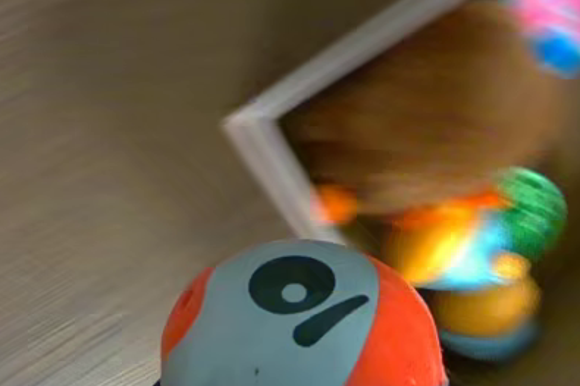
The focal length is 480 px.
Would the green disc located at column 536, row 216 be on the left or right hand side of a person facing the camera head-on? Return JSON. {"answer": "left"}
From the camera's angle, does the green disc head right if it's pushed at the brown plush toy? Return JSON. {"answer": "no"}
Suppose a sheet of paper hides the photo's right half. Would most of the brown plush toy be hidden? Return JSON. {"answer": "yes"}
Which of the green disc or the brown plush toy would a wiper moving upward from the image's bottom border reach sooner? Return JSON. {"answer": "the green disc"}
